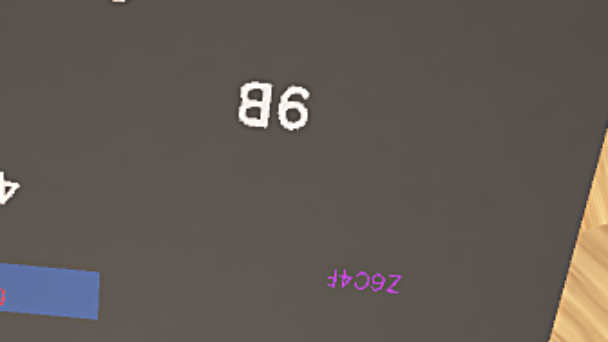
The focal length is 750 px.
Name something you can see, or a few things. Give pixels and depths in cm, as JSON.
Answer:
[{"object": "box", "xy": [142, 163], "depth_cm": 18.8}]

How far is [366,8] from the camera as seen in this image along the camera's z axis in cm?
17.8

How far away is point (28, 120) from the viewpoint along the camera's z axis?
7.17 inches

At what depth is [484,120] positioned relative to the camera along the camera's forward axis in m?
0.190

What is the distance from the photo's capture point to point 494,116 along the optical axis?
190 mm

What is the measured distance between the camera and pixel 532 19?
0.182 m

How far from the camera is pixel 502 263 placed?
20.4 cm

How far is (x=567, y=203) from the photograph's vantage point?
0.199 metres
